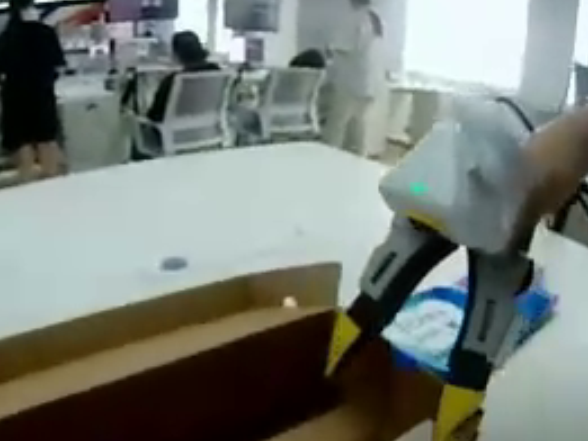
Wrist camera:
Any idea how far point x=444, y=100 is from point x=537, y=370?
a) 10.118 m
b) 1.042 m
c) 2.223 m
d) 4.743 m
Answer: d
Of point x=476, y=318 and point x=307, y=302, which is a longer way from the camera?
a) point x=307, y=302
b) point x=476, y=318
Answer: a
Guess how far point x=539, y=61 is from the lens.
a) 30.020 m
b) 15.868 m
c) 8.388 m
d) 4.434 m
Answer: d
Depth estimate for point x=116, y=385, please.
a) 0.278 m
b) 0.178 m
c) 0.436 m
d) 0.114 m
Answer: a
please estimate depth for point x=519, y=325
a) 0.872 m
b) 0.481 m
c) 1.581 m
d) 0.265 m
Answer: b
